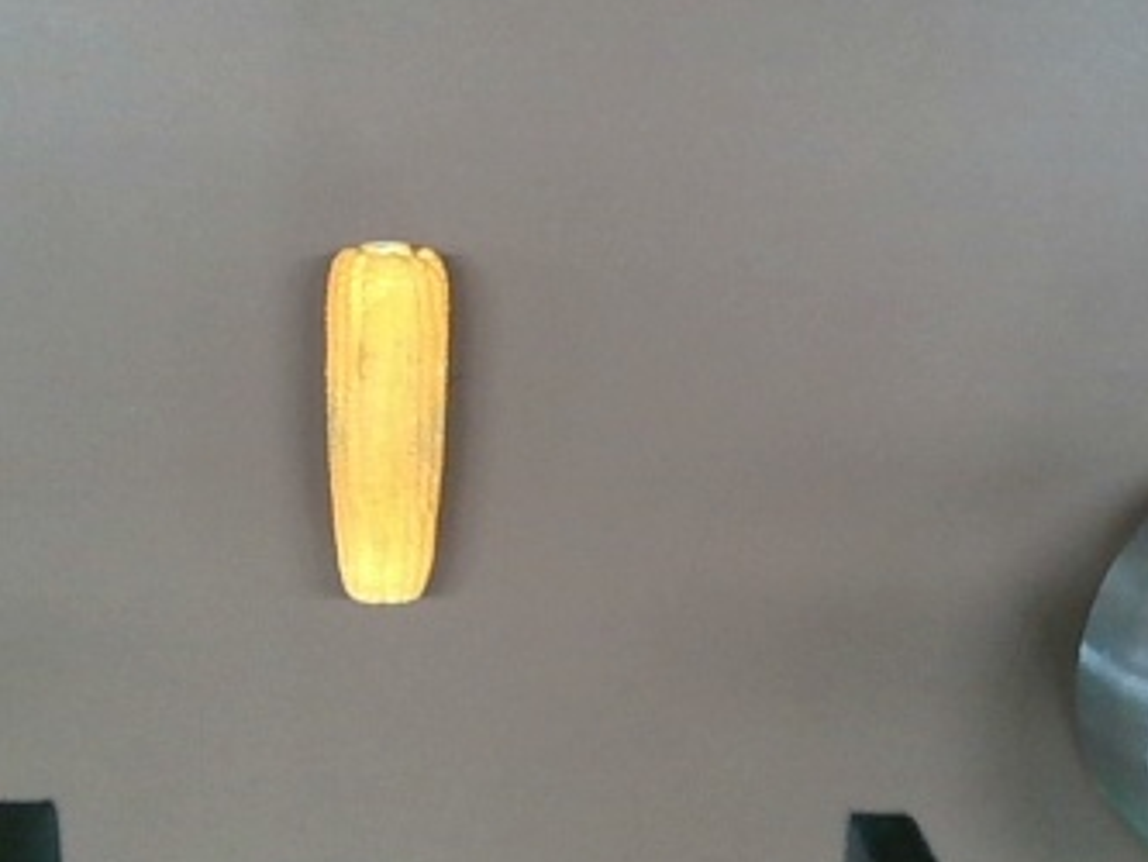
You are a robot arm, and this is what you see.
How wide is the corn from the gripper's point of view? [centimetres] 5.2 cm.
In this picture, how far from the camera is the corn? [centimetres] 55.3 cm.
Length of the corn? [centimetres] 15.6 cm.
